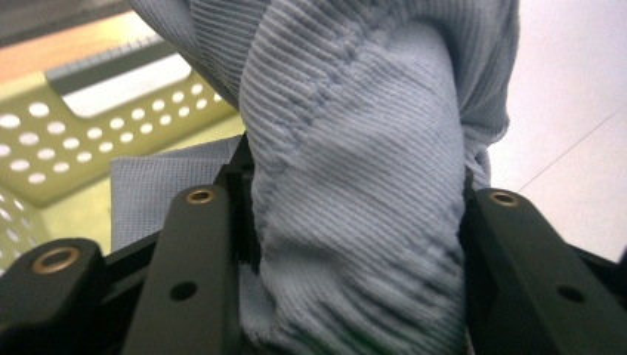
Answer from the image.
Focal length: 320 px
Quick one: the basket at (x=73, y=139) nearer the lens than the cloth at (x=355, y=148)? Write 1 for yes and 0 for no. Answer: 0
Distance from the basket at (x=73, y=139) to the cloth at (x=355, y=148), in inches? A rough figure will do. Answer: 9
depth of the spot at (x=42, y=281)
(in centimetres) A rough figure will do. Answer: 5
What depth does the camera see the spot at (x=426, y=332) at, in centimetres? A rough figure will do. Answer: 7
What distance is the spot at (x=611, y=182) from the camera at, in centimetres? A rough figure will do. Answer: 28
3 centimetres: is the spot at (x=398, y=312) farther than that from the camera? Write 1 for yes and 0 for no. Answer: 1
